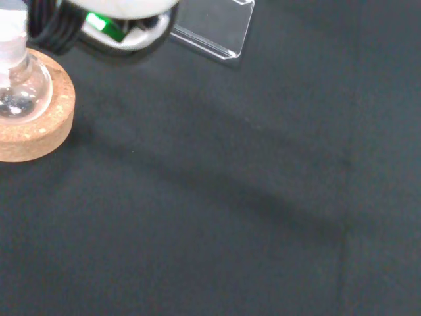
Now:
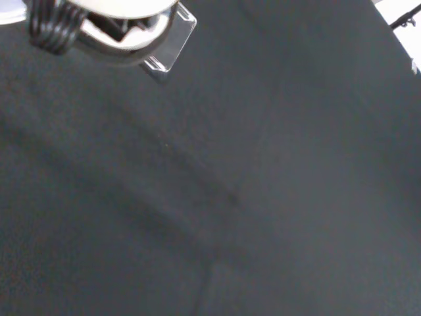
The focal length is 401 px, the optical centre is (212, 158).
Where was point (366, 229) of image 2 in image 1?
out of view
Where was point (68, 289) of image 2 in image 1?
[202, 285]
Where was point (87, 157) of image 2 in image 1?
[186, 157]
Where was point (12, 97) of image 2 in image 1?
[105, 118]
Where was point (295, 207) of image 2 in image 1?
out of view
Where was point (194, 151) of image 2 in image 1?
[288, 126]
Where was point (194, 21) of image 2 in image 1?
[252, 2]
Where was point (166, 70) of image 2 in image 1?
[237, 55]
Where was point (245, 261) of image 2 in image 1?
[379, 226]
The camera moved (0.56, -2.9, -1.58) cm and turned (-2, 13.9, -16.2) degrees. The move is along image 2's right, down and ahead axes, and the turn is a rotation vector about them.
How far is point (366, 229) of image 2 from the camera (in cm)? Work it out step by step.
In image 1: out of view, so can't triangulate
Depth by eye ≈ 60.0 cm
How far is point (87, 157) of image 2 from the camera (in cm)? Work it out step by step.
In image 1: (186, 157)
Lens distortion: small
Without the rotation = (186, 157) rotated by (2, -13.9, 16.2) degrees = (89, 121)
Disparity in y = 121 − 157 = -36 px
Pixels from centre = 121 − 158 = -37 px
Depth = (focal length × move down − pixels from centre × move ahead) ÷ disparity = (401 × (-2.9) − (-37) × (-1.58)) ÷ (-36) = (-1162.9 − 58.46) ÷ (-36) = -1221.36 ÷ (-36) = 33.9 cm
